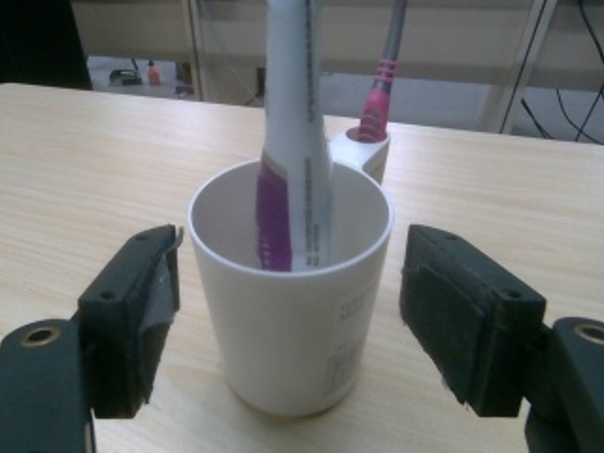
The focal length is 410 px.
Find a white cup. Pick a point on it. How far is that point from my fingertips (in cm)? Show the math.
Where the fingertips would meet: at (286, 250), depth ~ 11.2 cm
White cup: at (291, 316), depth ~ 13.9 cm
Ahead = object depth - fingertip depth = 13.9 - 11.2 = 2.7 cm
Right of the fingertips ~ 0.4 cm
Down from the fingertips ~ 2.4 cm
Distance = sqrt(ahead**2 + right**2 + down**2) = sqrt(2.7**2 + 0.4**2 + 2.4**2) = 3.6 cm
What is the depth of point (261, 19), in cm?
153.1
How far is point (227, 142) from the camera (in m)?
0.419
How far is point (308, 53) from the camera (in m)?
0.105
